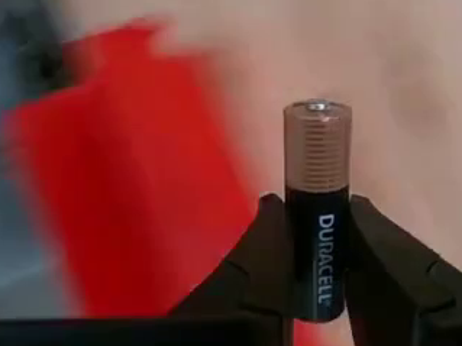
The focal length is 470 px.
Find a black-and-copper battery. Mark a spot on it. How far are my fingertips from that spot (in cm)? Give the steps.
Where the fingertips would meet: at (326, 220), depth: about 10.9 cm
Black-and-copper battery: at (316, 191), depth: about 9.1 cm
Forward = object depth - fingertip depth = 9.1 - 10.9 = -1.8 cm
Right of the fingertips: about -0.4 cm
Down from the fingertips: about -0.9 cm
Total distance = sqrt(forward^2 + right^2 + down^2) = sqrt((-1.8)^2 + (-0.4)^2 + (-0.9)^2) = 2.1 cm
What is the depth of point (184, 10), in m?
0.342
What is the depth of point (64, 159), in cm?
33.6
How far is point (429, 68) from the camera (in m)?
0.251
